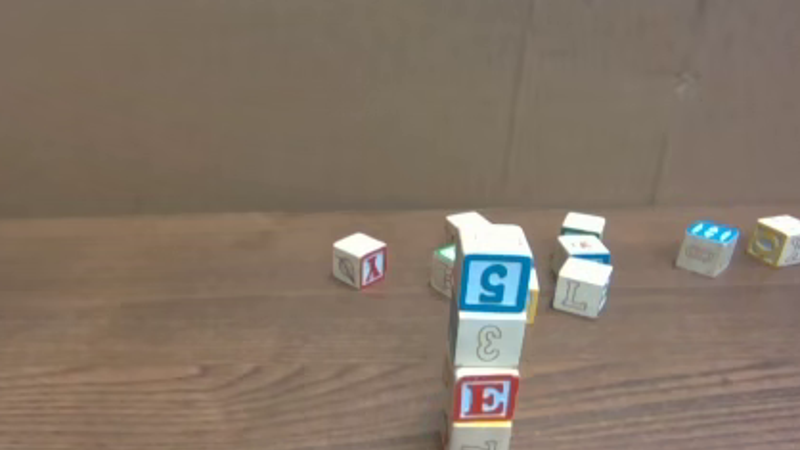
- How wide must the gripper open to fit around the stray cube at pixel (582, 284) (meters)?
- 0.032 meters
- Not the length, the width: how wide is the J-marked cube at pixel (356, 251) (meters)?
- 0.040 meters
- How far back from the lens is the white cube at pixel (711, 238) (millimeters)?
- 470 millimeters
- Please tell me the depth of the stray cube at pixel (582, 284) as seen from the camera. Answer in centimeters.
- 42.8 centimeters
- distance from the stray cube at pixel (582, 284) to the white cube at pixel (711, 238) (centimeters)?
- 13.0 centimeters
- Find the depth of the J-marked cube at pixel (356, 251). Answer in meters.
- 0.472 meters
